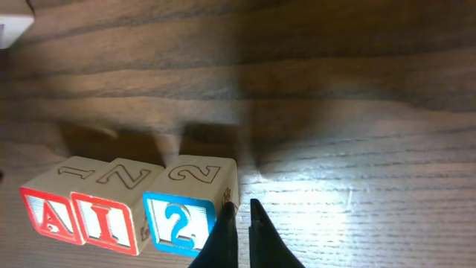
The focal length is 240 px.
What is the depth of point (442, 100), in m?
0.08
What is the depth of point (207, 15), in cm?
8.9
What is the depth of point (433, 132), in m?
0.08
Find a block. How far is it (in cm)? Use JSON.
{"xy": [190, 190], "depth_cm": 9.0}
